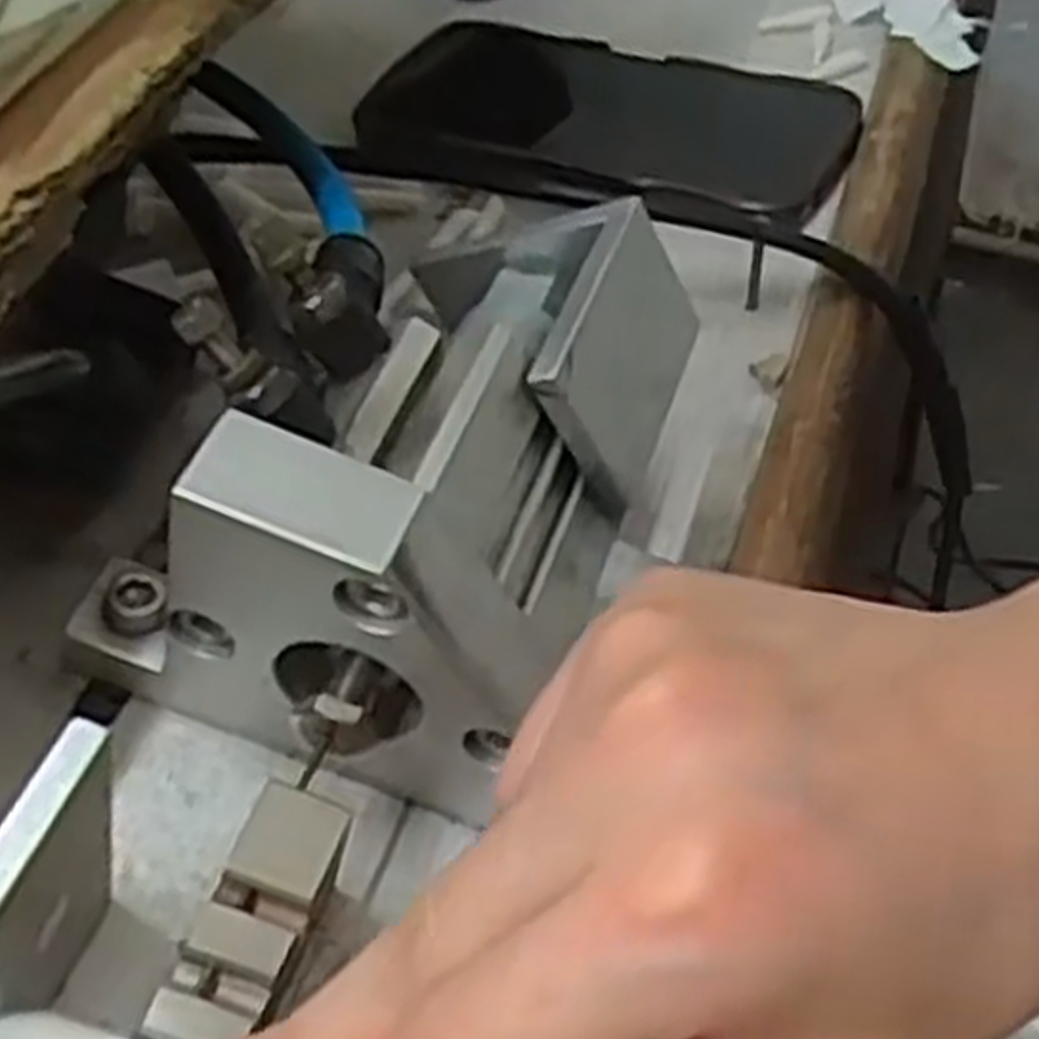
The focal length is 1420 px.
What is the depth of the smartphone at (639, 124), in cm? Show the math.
Edges: (373, 82), (854, 156)
True size across the line of sight ≈ 17.1 cm
Size in the image = √((854 − 373)² + (156 − 82)²) = 487 px
Distance = focal length × true size ÷ size in the image = 1420 × 17.1 ÷ 487 = 49.9 cm
